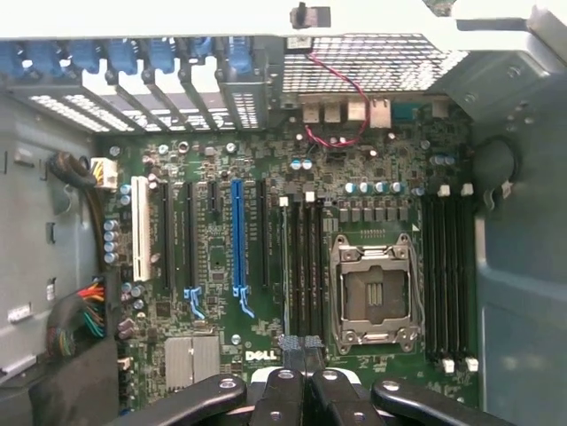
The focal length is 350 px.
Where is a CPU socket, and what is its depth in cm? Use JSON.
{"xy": [370, 275], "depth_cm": 30.6}
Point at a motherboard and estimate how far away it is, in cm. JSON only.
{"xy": [270, 235], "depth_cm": 30.7}
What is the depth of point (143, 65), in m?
0.193
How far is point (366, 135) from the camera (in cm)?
31.1
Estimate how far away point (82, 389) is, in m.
0.228
